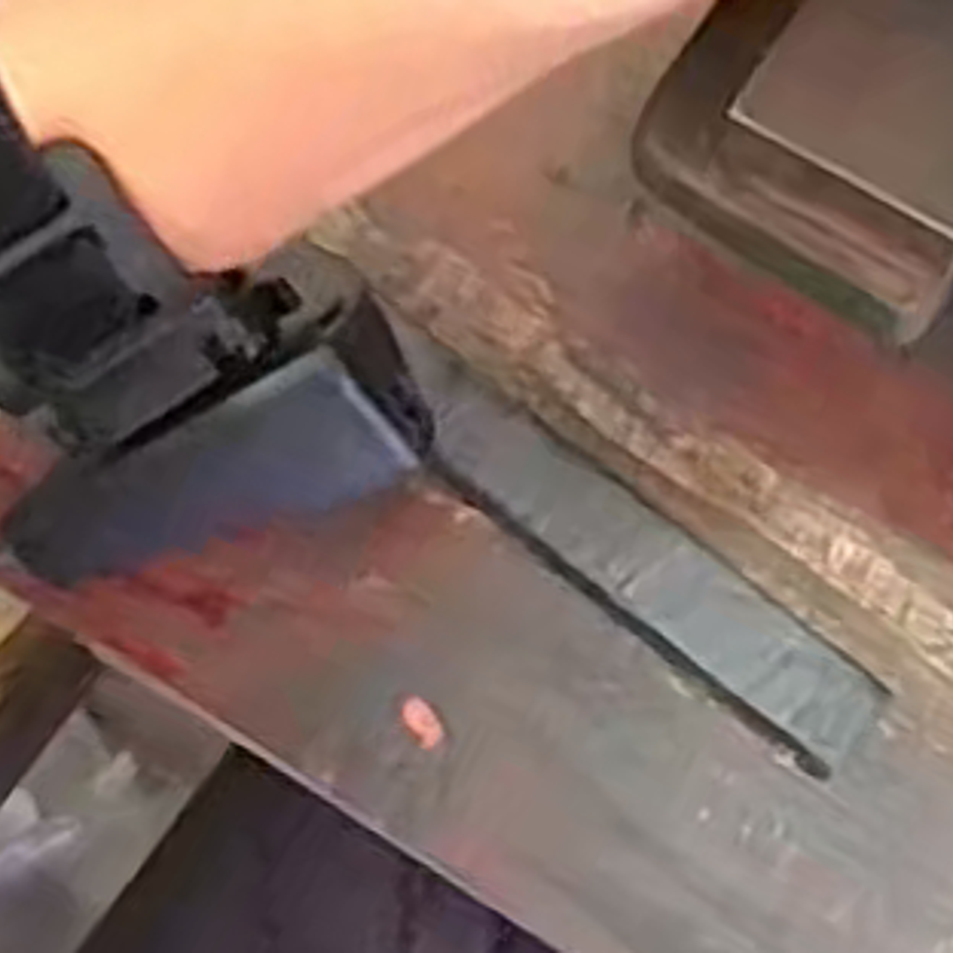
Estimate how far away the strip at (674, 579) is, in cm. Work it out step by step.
Opposite edges: (397, 340), (877, 724)
Actual size: about 12.0 cm
Size in pixels = sqrt((877 - 397)^2 + (724 - 340)^2) = 615 px
Focal length: about 1700 px
Depth = focal length * actual size / size in pixels = 1700 * 12.0 / 615 = 33.2 cm
